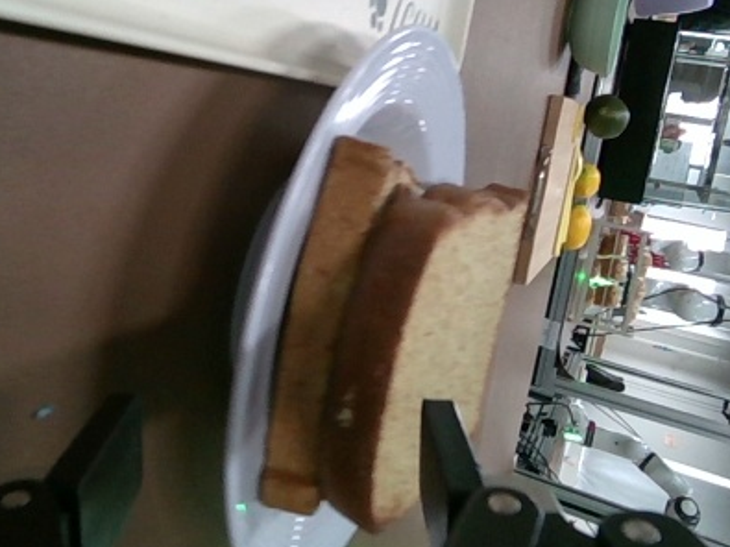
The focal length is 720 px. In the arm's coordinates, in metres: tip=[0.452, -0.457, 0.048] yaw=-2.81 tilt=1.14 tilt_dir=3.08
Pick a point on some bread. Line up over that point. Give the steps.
Bread: pixel (363, 176)
Spot straight below the gripper: (113, 390)
Error right in the picture: about 0.068 m
Error up in the picture: about 0.039 m
Picture right, in the arm's axes = (cos(yaw), sin(yaw)) = (cos(-2.81), sin(-2.81)) = (-0.946, -0.326)
Picture up, in the arm's axes = (-sin(yaw), cos(yaw)) = (0.326, -0.946)
Move = error right * picture right + error up * picture up = 0.068 * (-0.946, -0.326) + 0.039 * (0.326, -0.946) = (-0.052, -0.059) m
New position = tip + move = (0.452, -0.457) + (-0.052, -0.059) = (0.400, -0.516) m
Distance to move = sqrt((-0.052)^2 + (-0.059)^2) = 0.079 m
Lined up already (within 0.02 m)? 0.079 >= 0.02, so no
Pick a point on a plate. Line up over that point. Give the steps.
Plate: pixel (400, 100)
Spot straight below the gripper: (113, 390)
Error right in the picture: about 0.135 m
Error up in the picture: about 0.039 m
Picture right, in the arm's axes = (cos(yaw), sin(yaw)) = (cos(-2.81), sin(-2.81)) = (-0.946, -0.326)
Picture up, in the arm's axes = (-sin(yaw), cos(yaw)) = (0.326, -0.946)
Move = error right * picture right + error up * picture up = 0.135 * (-0.946, -0.326) + 0.039 * (0.326, -0.946) = (-0.115, -0.081) m
New position = tip + move = (0.452, -0.457) + (-0.115, -0.081) = (0.337, -0.538) m
Distance to move = sqrt((-0.115)^2 + (-0.081)^2) = 0.141 m
Lined up already (within 0.02 m)? 0.141 >= 0.02, so no
